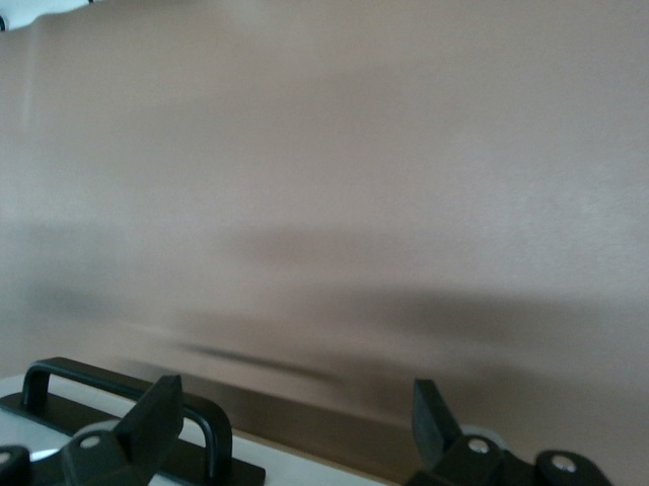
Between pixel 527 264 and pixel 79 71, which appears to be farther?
pixel 79 71

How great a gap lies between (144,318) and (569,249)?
0.409 meters

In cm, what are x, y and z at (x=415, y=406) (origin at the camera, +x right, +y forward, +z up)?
(3.2, 14.3, -6.0)

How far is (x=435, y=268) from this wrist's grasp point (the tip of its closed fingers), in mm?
165

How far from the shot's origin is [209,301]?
39.2cm

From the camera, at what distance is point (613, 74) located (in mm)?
249

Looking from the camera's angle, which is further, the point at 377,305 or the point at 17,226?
the point at 17,226

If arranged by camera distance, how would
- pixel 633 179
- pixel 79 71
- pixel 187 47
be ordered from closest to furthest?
pixel 633 179 < pixel 187 47 < pixel 79 71

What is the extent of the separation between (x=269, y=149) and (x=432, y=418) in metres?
0.296

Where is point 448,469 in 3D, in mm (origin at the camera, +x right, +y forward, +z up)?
(29, 94, -54)

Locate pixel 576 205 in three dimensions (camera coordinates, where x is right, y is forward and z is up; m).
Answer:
(0.164, 0.255, 0.026)

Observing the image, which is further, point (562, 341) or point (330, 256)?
point (330, 256)

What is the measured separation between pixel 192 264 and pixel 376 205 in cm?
20.5

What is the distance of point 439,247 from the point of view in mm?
294

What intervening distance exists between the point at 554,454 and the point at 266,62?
371mm

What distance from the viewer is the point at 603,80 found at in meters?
0.251

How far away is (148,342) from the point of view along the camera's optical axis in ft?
1.406

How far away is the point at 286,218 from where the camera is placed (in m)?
0.354

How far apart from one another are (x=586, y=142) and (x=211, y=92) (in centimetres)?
33.4

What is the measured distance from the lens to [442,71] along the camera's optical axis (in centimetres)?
29.7

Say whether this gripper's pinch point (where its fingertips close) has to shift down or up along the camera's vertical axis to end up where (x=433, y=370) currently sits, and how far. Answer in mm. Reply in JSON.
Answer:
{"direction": "down", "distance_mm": 34}

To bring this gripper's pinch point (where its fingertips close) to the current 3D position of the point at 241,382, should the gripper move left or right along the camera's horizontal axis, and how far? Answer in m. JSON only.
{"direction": "left", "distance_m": 0.070}

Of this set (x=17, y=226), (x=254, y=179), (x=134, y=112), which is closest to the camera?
(x=254, y=179)

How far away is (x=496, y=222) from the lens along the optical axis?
277mm

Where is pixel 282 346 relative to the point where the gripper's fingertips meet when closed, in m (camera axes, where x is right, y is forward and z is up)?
(-0.029, 0.188, -0.032)

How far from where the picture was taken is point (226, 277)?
38.3cm

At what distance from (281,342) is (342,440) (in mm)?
96
